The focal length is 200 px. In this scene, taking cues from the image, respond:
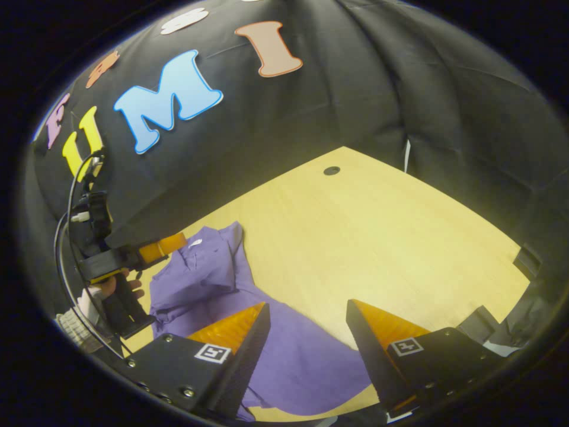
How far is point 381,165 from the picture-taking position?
0.478m

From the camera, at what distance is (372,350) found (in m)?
0.071

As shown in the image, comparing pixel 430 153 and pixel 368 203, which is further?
pixel 430 153

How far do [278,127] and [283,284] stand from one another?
0.528 m

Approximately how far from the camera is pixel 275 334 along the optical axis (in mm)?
225

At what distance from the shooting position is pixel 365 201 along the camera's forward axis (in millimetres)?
395

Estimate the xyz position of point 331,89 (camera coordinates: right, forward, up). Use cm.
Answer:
(14.5, 52.1, 48.1)

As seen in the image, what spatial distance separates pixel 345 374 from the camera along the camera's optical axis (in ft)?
0.464

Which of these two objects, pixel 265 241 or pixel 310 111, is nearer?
pixel 265 241

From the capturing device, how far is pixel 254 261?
0.379m

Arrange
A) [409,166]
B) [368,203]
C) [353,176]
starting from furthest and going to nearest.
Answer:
[409,166]
[353,176]
[368,203]

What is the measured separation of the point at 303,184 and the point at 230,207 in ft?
0.870

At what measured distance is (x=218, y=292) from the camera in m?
0.315

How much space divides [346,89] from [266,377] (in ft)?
2.785

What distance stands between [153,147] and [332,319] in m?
0.699

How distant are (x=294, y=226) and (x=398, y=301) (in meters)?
0.276

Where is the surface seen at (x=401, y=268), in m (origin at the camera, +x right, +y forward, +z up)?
(0.170, 0.237, -0.087)

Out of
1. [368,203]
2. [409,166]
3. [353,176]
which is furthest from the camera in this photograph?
[409,166]

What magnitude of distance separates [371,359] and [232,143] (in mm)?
644

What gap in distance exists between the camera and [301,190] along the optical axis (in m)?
0.540

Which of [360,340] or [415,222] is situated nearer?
[360,340]

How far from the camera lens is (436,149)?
1.716ft

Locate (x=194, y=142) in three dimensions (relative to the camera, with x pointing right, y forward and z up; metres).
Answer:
(-0.283, 0.531, 0.258)
